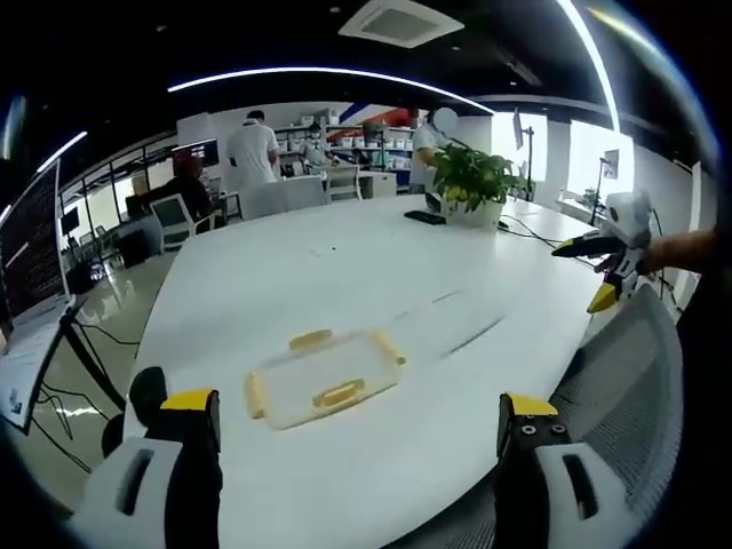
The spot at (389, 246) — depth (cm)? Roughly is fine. 66 cm.
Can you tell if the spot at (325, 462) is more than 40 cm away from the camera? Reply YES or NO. NO.
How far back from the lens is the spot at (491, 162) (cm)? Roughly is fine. 69 cm.
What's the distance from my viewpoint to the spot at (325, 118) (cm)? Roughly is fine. 510 cm.
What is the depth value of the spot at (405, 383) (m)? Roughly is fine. 0.28 m.
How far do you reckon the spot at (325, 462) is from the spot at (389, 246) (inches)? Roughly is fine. 22 in.
